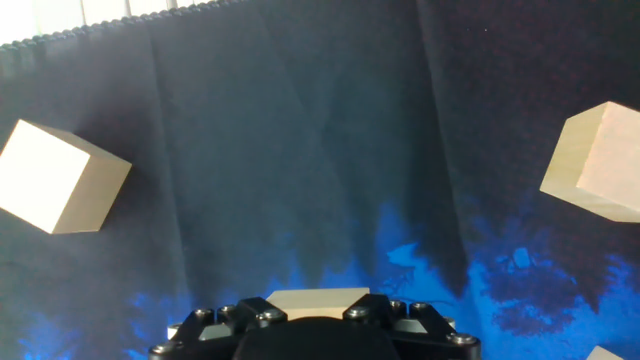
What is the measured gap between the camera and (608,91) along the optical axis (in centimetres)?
34.3

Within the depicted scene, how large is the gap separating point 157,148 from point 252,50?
4.35 inches

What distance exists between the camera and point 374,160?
1.159 ft

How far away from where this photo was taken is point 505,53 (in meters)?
0.351

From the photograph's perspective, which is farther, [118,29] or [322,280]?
[118,29]

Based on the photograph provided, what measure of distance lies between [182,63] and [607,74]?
332 millimetres

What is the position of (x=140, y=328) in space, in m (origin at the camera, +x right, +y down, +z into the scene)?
(-0.143, 0.120, 0.357)

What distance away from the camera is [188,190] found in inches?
14.26

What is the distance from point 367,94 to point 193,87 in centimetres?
14.1

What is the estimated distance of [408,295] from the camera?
344 millimetres

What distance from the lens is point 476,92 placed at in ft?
1.152

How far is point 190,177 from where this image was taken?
1.191 feet

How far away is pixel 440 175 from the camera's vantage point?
1.143ft

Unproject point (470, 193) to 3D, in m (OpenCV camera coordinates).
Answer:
(0.113, 0.013, 0.346)

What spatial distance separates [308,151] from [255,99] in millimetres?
60

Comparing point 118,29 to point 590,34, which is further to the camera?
point 118,29

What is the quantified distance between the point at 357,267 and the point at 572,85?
0.215m

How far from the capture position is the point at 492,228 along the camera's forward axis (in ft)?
1.124

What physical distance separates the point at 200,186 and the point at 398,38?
0.646ft

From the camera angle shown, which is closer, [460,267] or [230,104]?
[460,267]

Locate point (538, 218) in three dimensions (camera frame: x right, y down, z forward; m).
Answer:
(0.162, 0.032, 0.340)
